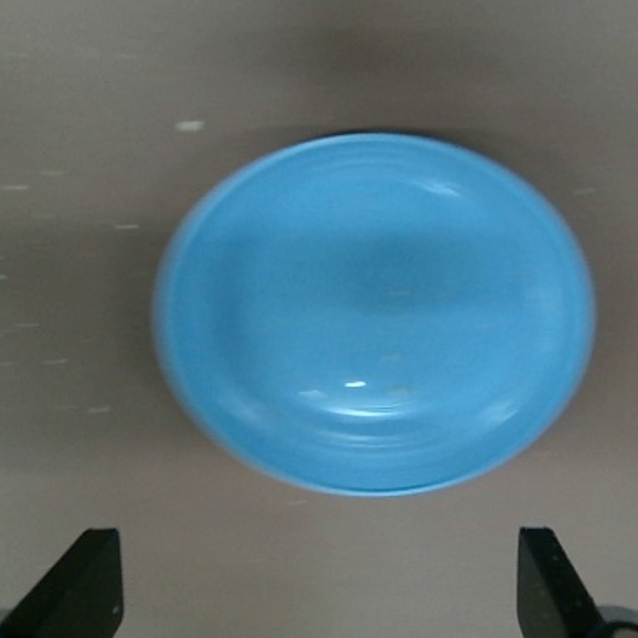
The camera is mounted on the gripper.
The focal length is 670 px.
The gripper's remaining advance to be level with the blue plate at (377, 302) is 7 inches.
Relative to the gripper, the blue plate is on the right.
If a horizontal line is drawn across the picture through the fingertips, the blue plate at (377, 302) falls above it.
